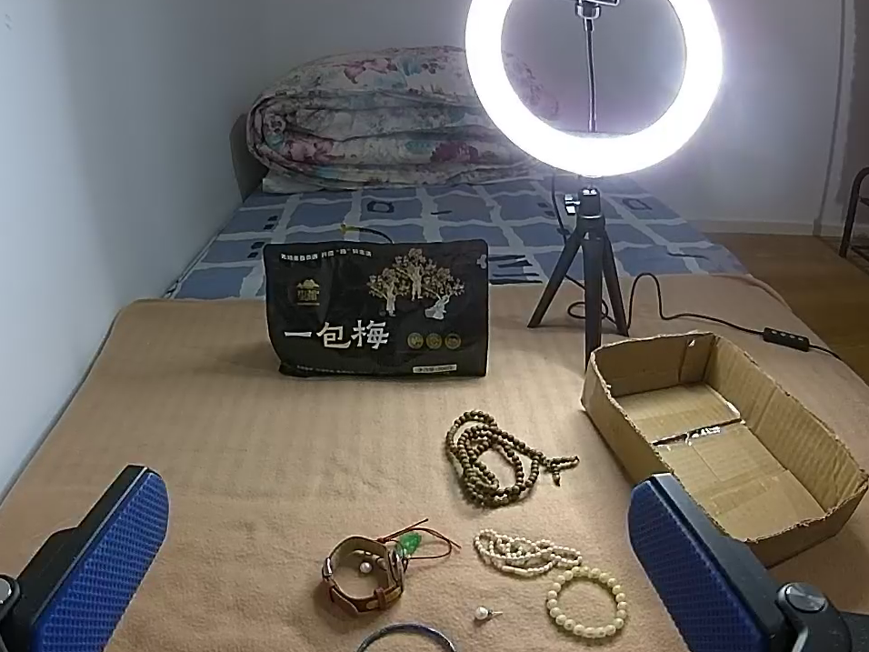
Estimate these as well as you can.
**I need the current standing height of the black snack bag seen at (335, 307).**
0.13 m

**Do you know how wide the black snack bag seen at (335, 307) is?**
0.14 m

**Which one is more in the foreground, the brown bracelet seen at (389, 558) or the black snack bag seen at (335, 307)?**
the brown bracelet

